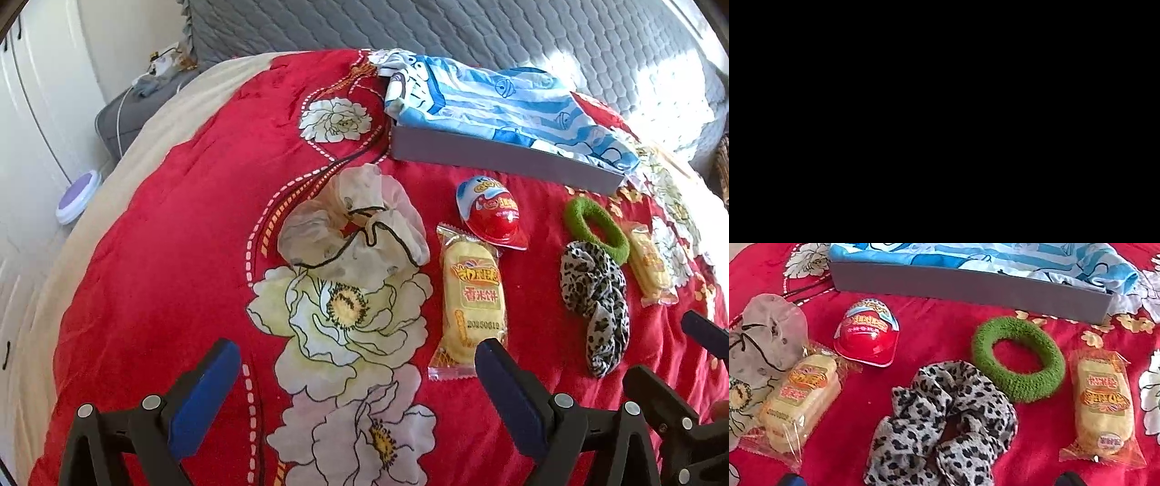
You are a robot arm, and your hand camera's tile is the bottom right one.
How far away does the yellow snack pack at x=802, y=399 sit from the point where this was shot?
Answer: 19.6 centimeters.
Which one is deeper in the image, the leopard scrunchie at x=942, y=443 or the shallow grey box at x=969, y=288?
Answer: The shallow grey box.
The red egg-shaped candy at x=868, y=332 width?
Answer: 5.0 centimeters.
